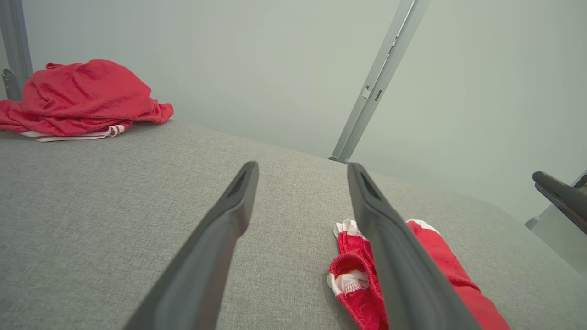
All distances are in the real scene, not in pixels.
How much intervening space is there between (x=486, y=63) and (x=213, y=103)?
851 millimetres

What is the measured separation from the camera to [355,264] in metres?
0.217

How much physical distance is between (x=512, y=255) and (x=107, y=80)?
719 millimetres

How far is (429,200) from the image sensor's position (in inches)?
17.78

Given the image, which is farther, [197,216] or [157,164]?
[157,164]

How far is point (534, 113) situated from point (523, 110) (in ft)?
0.170

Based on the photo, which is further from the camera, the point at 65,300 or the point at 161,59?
the point at 161,59

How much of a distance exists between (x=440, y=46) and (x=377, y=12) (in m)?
0.221

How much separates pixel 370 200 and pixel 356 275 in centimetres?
17.1

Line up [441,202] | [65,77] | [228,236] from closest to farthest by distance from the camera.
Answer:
[228,236], [65,77], [441,202]

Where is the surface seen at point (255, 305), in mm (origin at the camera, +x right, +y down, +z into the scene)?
(-32, 127, 189)

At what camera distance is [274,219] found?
27.2 centimetres

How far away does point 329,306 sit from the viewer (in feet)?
0.677

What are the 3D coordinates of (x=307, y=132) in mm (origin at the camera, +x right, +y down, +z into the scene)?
(49, -84, 752)

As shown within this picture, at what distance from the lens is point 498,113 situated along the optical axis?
0.746 m

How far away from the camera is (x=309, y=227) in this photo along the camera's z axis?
0.279 meters

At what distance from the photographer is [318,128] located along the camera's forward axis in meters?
0.747

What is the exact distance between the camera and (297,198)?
0.318 meters

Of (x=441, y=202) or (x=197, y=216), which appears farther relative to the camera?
(x=441, y=202)

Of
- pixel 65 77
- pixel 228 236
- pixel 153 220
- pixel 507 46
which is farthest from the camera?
pixel 507 46

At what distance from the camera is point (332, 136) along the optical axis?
765 mm

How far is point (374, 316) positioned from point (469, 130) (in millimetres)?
837

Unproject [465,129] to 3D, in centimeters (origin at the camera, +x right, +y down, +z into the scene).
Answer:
(60.9, -9.8, 77.3)
